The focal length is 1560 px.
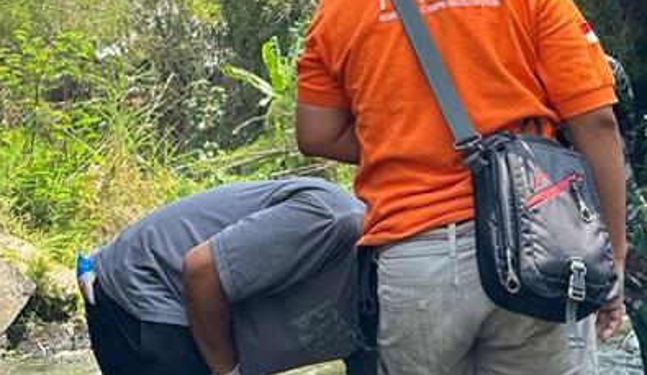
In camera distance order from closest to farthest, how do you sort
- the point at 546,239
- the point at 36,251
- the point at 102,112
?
1. the point at 546,239
2. the point at 36,251
3. the point at 102,112

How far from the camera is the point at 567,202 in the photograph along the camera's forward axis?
3352 mm

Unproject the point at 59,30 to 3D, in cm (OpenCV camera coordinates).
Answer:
(-374, -223, 2217)

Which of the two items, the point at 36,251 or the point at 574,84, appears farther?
the point at 36,251

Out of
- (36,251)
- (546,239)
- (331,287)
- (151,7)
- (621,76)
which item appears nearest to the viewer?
(546,239)

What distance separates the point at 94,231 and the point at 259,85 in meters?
3.25

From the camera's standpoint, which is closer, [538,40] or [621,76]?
[538,40]

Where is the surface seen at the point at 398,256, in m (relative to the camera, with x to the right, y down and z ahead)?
(0.16, 0.15, 3.41)

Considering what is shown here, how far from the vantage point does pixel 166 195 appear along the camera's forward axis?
1588 cm

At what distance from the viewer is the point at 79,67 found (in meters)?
19.6

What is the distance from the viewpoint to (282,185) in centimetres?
407

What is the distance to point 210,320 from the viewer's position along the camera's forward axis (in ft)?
12.5

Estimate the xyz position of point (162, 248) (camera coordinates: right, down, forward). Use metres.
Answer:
(-0.41, 0.16, 4.04)

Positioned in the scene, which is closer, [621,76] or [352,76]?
[352,76]

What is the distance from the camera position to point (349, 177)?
15.4m

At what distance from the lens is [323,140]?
3.73 metres

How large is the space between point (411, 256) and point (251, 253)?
53cm

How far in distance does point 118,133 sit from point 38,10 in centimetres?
627

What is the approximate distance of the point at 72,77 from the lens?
64.1 ft

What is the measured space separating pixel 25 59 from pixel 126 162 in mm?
3718

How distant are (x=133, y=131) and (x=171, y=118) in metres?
5.69

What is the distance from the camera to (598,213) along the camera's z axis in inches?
135

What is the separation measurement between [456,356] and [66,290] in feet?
31.4
